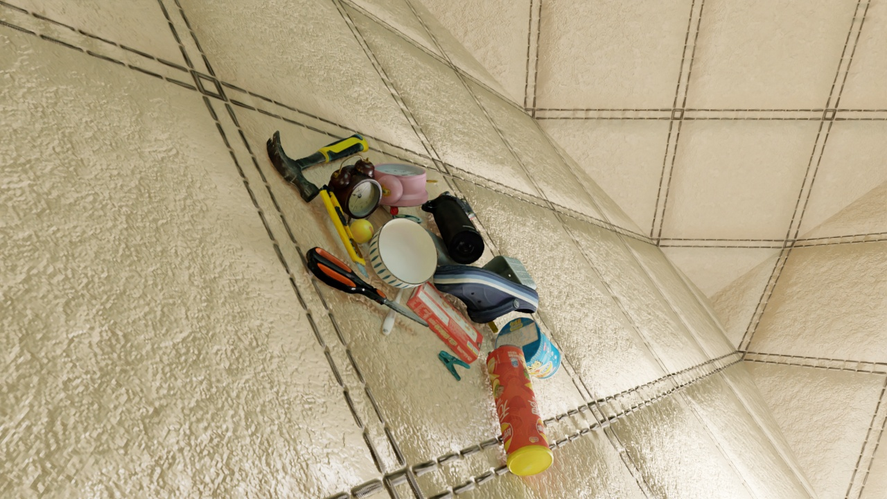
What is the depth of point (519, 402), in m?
1.00
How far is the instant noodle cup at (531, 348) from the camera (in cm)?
120.1
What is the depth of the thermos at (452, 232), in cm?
126.9
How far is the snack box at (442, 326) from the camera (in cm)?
109.4
